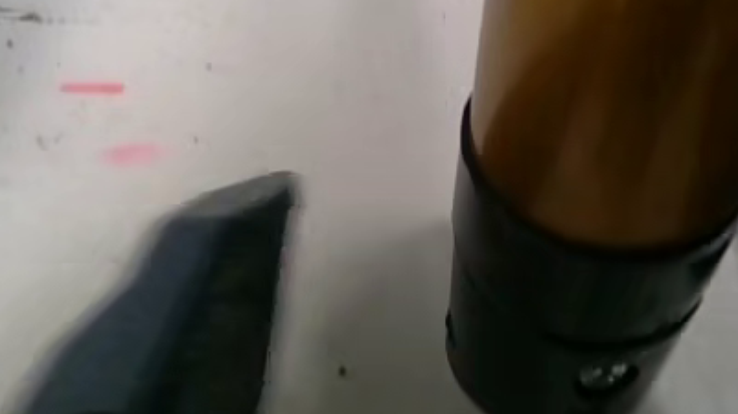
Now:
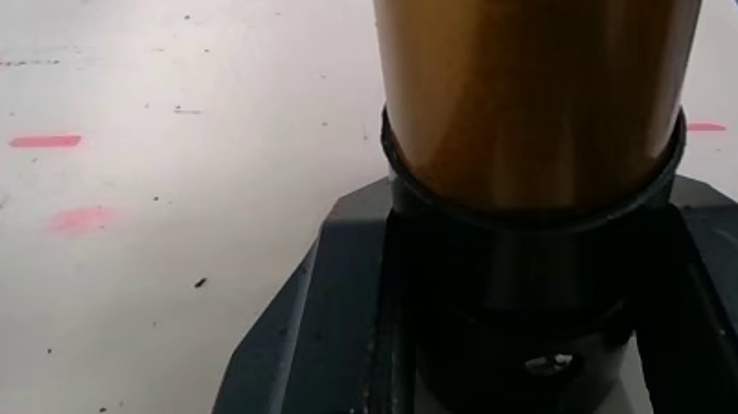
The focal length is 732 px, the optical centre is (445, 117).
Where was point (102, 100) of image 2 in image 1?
[138, 56]
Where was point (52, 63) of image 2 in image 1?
[89, 22]
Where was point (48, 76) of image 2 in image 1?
[87, 33]
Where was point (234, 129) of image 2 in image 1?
[259, 87]
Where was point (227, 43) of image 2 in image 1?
[247, 13]
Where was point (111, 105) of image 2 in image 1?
[147, 61]
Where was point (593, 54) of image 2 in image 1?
on the gripper
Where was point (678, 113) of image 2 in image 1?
on the gripper
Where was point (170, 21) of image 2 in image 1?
out of view
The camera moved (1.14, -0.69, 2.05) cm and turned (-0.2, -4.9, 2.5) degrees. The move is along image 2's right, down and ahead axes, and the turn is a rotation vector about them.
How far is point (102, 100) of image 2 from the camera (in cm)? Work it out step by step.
Same point in image 1: (138, 56)
Lens distortion: small
Without the rotation = (138, 56) rotated by (0.2, 4.9, -2.5) degrees = (207, 67)
Parallax in x = 207 - 102 = 105 px
Pixels from centre = 207 - 445 = -238 px
Depth = (focal length * move right - pixels from centre * move ahead) / parallax = (732 * 1.14 - (-238) * 2.05) / 105 = (834.48 - (-487.9)) / 105 = 1322.38 / 105 = 12.6 cm
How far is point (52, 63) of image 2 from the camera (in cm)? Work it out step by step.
Same point in image 1: (89, 22)
Lens distortion: small
Without the rotation = (89, 22) rotated by (0.2, 4.9, -2.5) degrees = (160, 37)
Parallax in x = 160 - 52 = 108 px
Pixels from centre = 160 - 445 = -285 px
Depth = (focal length * move right - pixels from centre * move ahead) / parallax = (732 * 1.14 - (-285) * 2.05) / 108 = (834.48 - (-584.25)) / 108 = 1418.73 / 108 = 13.1 cm
